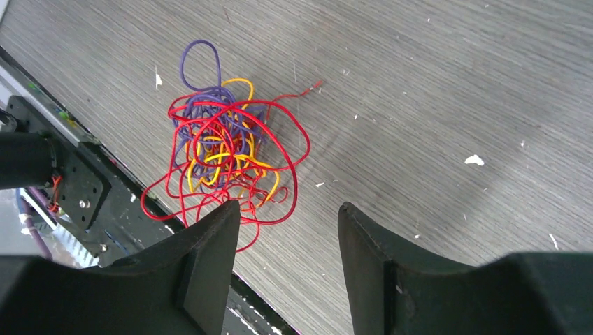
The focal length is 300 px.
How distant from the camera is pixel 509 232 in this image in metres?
0.189

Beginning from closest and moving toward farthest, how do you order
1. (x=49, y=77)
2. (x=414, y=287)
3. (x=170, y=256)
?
(x=414, y=287), (x=170, y=256), (x=49, y=77)

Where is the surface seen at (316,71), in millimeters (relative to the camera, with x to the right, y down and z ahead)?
(18, -77, 231)

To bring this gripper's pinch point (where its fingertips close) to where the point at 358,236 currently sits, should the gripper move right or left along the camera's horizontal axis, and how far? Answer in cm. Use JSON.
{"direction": "right", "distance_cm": 2.5}

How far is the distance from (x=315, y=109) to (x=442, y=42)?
0.096 metres

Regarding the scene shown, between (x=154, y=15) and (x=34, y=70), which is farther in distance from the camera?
(x=34, y=70)

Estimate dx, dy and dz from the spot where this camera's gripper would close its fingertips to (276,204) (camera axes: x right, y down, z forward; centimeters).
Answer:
(-1.1, 0.9, 10.4)

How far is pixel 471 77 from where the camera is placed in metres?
0.192

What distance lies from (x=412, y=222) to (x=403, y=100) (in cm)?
8.6

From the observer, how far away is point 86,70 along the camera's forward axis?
33.5 centimetres

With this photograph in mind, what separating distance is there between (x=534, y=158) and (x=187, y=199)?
0.897 ft

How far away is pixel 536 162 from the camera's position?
0.181m

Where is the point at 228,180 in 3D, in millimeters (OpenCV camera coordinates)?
(-52, 7, 243)

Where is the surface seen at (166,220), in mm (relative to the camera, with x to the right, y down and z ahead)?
(-127, 49, 305)

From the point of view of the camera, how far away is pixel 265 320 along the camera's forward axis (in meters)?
0.265

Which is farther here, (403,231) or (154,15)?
(154,15)

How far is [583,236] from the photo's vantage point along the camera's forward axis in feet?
0.574

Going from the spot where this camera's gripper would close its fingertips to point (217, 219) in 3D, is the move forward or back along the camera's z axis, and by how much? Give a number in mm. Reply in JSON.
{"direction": "back", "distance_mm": 35}

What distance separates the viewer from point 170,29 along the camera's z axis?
11.17 inches

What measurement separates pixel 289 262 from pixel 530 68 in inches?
8.38

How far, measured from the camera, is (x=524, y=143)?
0.600ft

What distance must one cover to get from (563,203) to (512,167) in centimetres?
3.3

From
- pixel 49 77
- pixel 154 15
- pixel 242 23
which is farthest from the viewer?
pixel 49 77

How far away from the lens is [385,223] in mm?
219

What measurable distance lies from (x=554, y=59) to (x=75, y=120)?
442mm

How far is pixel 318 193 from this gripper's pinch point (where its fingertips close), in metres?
0.091

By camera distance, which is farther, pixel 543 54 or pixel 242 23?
pixel 242 23
